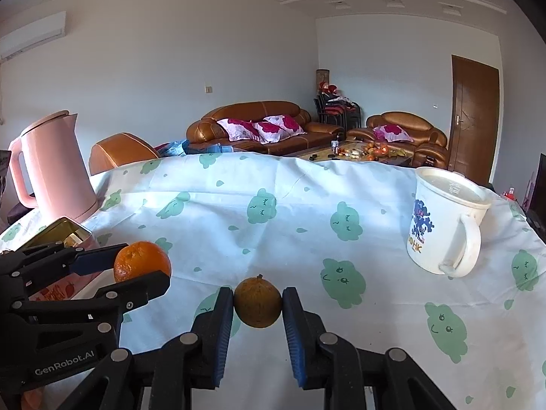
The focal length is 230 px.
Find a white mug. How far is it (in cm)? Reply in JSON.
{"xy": [451, 205], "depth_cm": 15.6}
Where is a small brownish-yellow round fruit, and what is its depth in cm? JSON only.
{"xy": [258, 302], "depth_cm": 10.8}
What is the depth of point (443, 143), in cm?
235.6
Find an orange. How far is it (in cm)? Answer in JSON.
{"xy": [136, 259], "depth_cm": 14.8}
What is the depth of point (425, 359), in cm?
12.5
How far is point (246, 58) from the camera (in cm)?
261.1
